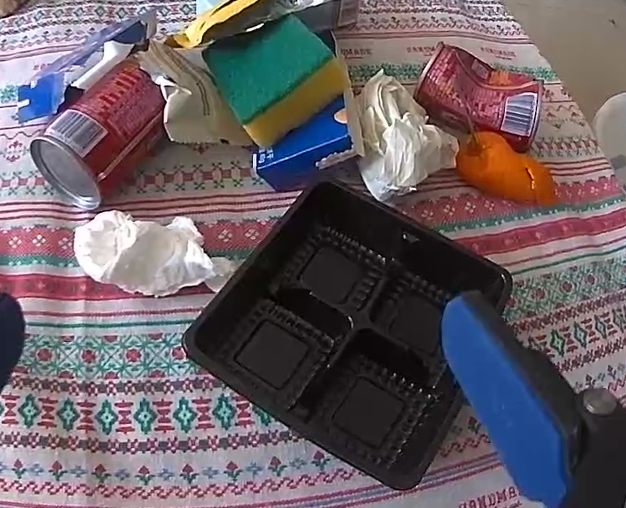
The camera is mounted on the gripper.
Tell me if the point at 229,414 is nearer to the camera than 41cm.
yes
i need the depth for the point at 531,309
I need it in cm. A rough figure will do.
About 25cm.
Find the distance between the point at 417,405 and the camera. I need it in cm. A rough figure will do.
It's about 21cm away.
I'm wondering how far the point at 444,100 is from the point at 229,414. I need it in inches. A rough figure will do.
The distance is about 8in.
